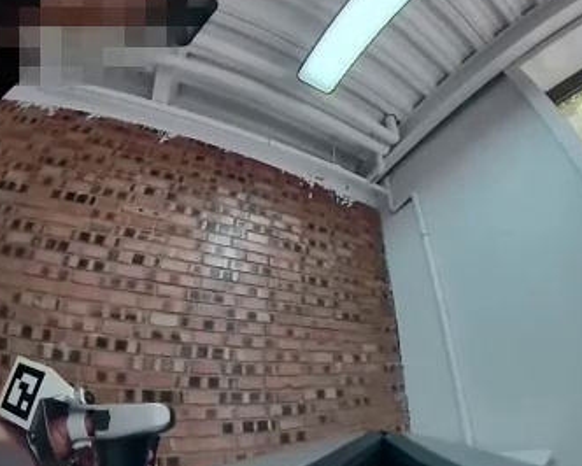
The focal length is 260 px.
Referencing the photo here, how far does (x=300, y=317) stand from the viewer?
130.7 centimetres

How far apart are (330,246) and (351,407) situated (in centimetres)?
95.1

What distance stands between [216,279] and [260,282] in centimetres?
20.9

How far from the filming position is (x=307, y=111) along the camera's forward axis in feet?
5.48

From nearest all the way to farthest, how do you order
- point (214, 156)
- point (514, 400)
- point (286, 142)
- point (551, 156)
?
point (514, 400) < point (551, 156) < point (214, 156) < point (286, 142)

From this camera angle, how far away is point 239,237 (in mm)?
1438

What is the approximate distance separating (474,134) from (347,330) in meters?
1.42

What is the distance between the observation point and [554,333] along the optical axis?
62.1cm

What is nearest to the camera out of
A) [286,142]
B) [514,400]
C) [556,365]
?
[556,365]

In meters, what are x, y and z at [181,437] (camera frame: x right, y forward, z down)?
(-0.475, 0.844, 0.719)

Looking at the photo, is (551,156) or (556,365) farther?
(551,156)

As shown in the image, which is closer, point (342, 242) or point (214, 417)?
point (214, 417)

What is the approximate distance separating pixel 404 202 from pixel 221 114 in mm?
1461

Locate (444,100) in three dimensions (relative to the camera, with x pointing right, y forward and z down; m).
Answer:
(0.920, 1.530, -0.931)

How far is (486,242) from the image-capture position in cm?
107.5

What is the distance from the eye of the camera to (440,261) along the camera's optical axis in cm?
132.1

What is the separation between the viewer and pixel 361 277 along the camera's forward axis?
1.61m

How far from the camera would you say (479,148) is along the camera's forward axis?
1301 millimetres

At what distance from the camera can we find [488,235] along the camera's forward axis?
1078mm

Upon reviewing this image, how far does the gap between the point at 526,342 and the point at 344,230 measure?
1285mm

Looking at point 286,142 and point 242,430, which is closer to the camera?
point 242,430

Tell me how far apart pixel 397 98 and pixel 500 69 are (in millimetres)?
728

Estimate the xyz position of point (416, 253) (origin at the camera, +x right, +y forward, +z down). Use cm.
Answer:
(77.5, 154.1, 10.4)
